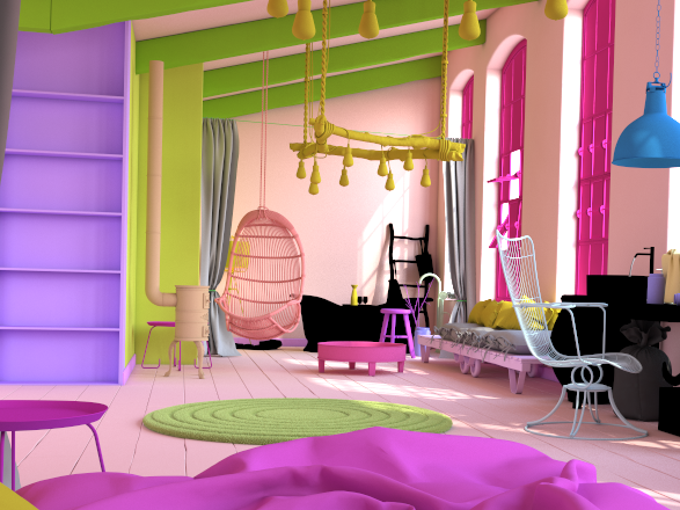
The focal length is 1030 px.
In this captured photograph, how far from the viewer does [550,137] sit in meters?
10.1

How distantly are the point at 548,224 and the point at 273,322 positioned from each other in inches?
113

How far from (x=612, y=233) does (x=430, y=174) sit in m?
6.25

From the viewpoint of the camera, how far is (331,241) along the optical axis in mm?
14365

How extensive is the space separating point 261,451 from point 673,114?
232 inches

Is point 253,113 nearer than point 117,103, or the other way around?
point 117,103

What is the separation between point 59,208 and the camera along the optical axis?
8.76 m

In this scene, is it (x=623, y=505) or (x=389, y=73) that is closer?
(x=623, y=505)

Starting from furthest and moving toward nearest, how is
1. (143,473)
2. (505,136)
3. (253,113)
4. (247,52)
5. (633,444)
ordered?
1. (253,113)
2. (505,136)
3. (247,52)
4. (633,444)
5. (143,473)

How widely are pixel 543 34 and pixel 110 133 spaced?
14.6ft

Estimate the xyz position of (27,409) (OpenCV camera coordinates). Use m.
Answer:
(-1.04, 0.52, 3.54)

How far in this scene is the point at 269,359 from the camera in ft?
38.3

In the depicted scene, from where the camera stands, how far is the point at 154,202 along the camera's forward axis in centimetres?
938

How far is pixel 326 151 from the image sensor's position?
10.2 m

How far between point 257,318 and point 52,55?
2996mm

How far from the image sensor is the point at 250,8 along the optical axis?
955 centimetres

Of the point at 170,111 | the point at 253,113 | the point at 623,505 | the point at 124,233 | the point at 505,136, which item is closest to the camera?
the point at 623,505

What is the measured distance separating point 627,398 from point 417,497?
16.4 feet

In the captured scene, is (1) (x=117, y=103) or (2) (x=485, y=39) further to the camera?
(2) (x=485, y=39)

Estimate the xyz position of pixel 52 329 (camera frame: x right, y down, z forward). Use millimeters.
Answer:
(-2297, 609, 8511)

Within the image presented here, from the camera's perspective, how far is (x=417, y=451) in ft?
8.72

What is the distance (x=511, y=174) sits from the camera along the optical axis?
490 inches

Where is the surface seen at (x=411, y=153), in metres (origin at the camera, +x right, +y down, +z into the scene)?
(0.69, -0.96, 9.84)
